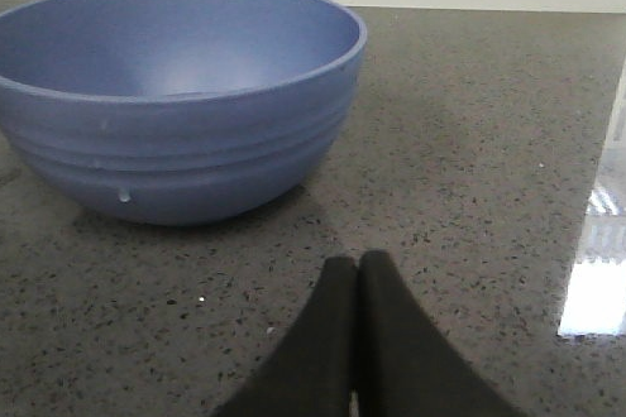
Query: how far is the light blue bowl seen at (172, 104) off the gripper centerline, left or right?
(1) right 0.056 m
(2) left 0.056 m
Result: (2) left 0.056 m
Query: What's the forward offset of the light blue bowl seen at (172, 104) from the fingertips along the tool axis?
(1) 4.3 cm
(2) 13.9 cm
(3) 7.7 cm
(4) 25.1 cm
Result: (3) 7.7 cm
